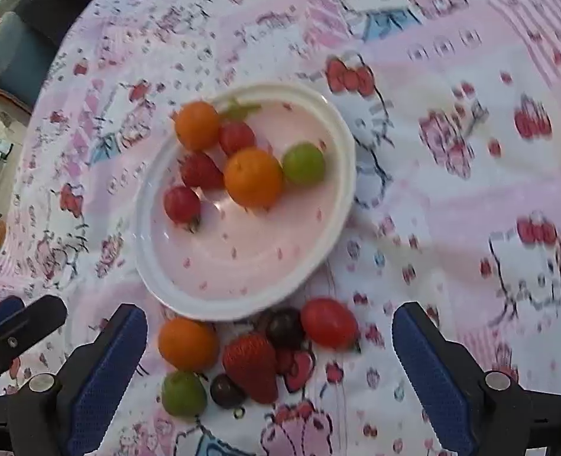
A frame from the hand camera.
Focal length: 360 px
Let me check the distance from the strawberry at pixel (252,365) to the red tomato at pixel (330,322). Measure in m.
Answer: 0.054 metres.
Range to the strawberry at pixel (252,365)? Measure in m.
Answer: 0.208 metres.
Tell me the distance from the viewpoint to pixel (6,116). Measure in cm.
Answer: 68.8 centimetres.
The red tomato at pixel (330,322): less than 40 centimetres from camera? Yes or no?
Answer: Yes.
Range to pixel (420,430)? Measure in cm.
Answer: 15.9 centimetres.
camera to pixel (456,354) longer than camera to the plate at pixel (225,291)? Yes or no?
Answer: No.
